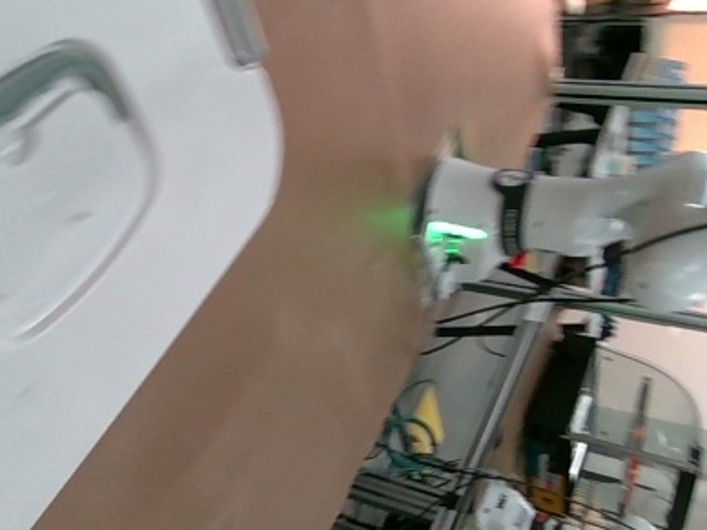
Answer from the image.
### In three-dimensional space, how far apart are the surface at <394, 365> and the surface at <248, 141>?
68.6 centimeters.

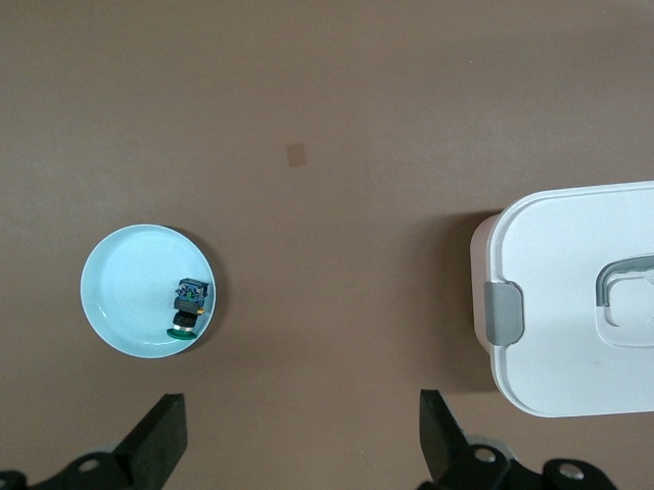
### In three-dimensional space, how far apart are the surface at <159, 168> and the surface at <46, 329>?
28.2 centimeters.

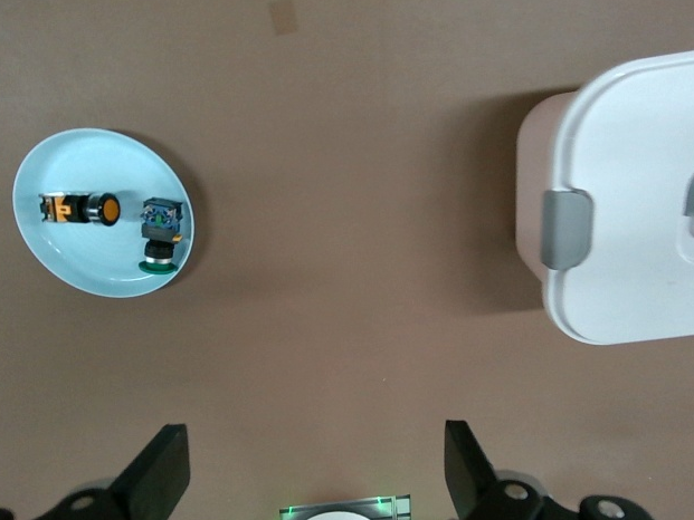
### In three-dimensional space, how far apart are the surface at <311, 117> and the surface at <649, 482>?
72.3 centimeters.

